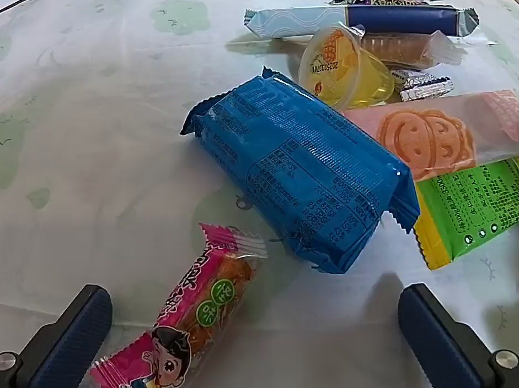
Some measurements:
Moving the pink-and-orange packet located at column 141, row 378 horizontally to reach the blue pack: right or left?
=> right
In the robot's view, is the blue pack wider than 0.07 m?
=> No.
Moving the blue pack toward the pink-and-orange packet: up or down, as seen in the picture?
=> down
